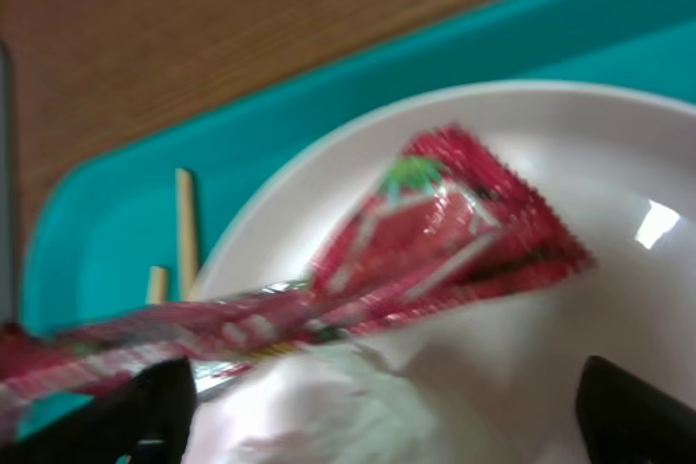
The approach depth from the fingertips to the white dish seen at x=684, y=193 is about 0.016 m.
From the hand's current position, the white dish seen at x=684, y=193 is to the right.
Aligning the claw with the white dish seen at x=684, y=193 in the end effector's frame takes 0.065 m to the right and 0.037 m up.
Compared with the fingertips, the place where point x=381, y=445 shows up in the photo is lower.
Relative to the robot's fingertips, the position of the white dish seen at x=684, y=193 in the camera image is higher.
